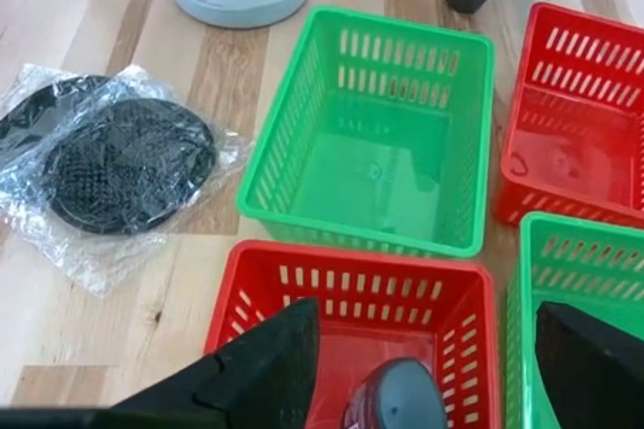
Please estimate how far the red basket at [407, 306] lies ahead of the gripper tips along its pointing axis. Tell me briefly.
=> 0.104 metres forward.
How far do the arm's fingertips sit from the green basket at [366, 175]? Tell me briefly.
=> 0.192 metres from the fingertips.
